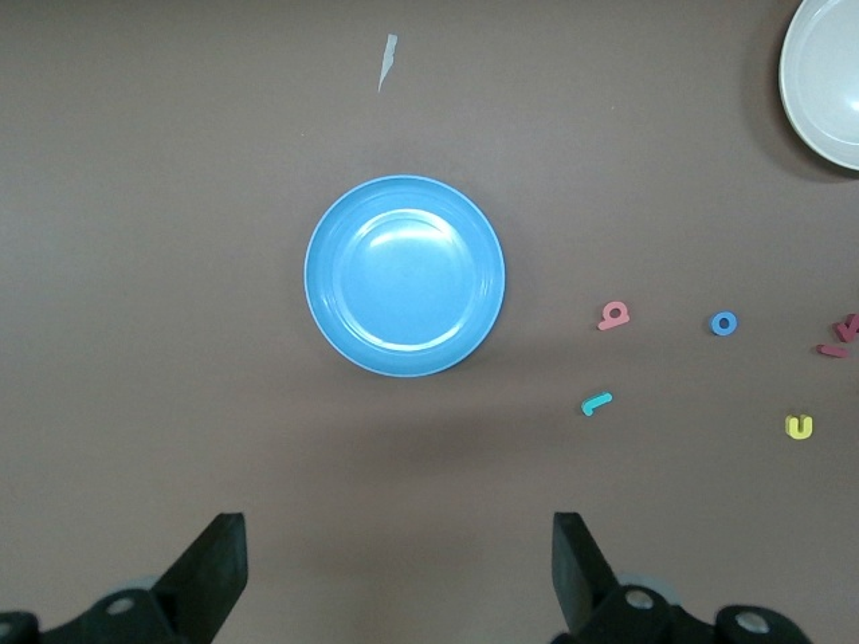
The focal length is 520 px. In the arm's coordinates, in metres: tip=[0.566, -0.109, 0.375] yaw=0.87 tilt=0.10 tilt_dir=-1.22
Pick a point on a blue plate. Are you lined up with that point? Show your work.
Blue plate: at (404, 262)
Where the gripper would land: (441, 326)
Offset right in the image ~ -0.036 m
Offset up in the image ~ 0.065 m
Image right, in the arm's axes = (cos(yaw), sin(yaw)) = (cos(0.87), sin(0.87)) = (0.645, 0.764)
Image up, in the arm's axes = (-sin(yaw), cos(yaw)) = (-0.764, 0.645)
Move = offset right * image right + offset up * image up = -0.036 * (0.645, 0.764) + 0.065 * (-0.764, 0.645) = (-0.073, 0.014) m
Goal = tip + move = (0.566, -0.109) + (-0.073, 0.014) = (0.493, -0.095) m
Length of the move = sqrt((-0.073)**2 + 0.014**2) = 0.074 m
Lined up (within 0.02 m)? 0.074 >= 0.02, so no
